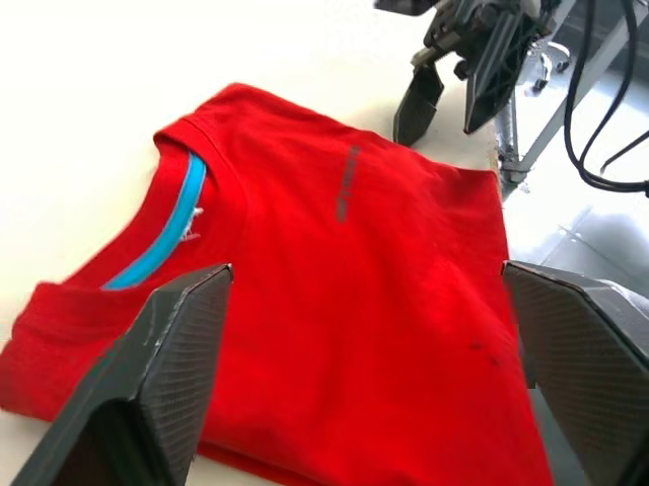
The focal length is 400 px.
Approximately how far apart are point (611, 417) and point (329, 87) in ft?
0.976

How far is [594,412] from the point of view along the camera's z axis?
2.65 inches

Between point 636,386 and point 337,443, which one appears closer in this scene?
point 636,386

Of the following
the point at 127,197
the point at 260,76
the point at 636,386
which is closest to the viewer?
the point at 636,386

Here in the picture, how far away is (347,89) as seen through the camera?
318 millimetres

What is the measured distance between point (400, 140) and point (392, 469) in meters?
0.213

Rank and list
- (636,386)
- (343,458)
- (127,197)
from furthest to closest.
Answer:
(127,197)
(343,458)
(636,386)

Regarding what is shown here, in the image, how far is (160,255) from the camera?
0.193m

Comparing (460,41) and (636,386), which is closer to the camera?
(636,386)

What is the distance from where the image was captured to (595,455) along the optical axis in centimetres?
6.7

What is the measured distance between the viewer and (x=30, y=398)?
0.480 feet

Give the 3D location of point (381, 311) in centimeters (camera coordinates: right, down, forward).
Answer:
(2.8, 3.4, 19.4)

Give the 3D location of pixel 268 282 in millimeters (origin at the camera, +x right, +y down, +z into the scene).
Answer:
(-27, 20, 197)

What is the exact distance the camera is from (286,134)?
10.26 inches

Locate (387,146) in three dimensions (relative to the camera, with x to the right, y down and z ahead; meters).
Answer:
(0.043, -0.063, 0.263)

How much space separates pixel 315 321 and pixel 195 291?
0.385ft

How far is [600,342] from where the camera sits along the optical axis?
65mm

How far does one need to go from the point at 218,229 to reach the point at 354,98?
6.59 inches

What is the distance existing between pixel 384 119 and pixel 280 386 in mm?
216

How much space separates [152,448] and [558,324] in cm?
7.6

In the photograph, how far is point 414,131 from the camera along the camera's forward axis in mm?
295

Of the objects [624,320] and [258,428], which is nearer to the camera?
[624,320]

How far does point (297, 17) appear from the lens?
381 mm
